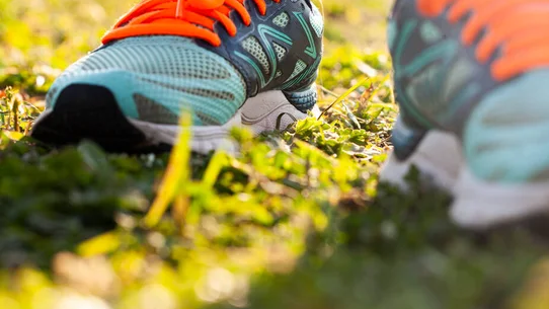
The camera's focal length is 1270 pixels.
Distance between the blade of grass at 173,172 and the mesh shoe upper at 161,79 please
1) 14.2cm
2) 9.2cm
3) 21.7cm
1)
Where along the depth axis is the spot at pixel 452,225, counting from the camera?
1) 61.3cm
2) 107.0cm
1)
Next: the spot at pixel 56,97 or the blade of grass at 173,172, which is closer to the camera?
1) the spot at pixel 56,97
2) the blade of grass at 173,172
2)
